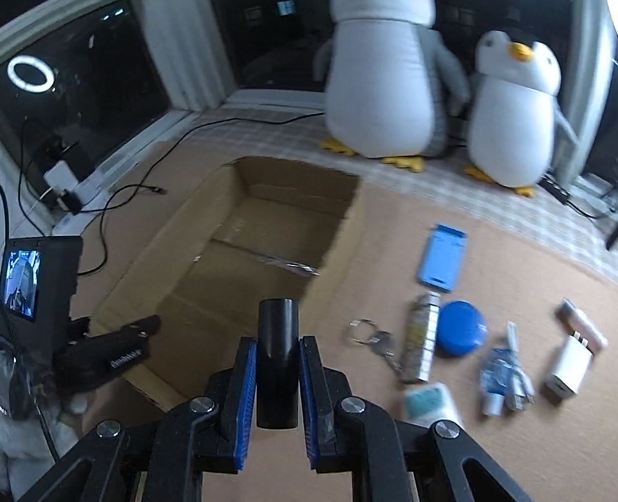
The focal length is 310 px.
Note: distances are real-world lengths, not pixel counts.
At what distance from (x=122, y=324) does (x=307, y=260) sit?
195mm

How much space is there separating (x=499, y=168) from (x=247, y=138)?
39.8 centimetres

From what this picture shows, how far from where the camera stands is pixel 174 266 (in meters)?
0.30

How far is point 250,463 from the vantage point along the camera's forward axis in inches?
7.63

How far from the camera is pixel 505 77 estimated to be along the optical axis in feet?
0.84

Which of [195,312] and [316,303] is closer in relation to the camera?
[316,303]

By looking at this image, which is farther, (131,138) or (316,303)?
(131,138)

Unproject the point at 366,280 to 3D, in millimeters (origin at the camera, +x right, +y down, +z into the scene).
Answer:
(55, 28, 289)

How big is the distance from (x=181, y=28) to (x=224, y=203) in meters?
0.44

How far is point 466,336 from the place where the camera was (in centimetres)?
22.8

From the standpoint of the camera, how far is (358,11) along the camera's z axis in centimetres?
27.6

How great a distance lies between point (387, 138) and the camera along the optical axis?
36.6 cm

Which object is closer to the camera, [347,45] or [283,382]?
[283,382]

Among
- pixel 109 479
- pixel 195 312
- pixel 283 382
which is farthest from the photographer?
pixel 195 312

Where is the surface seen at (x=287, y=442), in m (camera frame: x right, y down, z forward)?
(-0.014, 0.148, 0.204)

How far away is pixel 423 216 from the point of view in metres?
0.33

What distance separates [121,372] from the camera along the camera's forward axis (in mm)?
170

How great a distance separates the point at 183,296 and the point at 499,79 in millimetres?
432

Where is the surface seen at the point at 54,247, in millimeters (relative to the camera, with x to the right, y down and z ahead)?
(-153, -5, 139)

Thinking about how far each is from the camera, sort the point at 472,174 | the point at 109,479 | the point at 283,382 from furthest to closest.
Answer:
the point at 472,174
the point at 283,382
the point at 109,479

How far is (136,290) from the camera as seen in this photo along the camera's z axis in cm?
26.2

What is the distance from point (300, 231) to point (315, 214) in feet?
0.10

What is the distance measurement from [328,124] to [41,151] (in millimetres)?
472
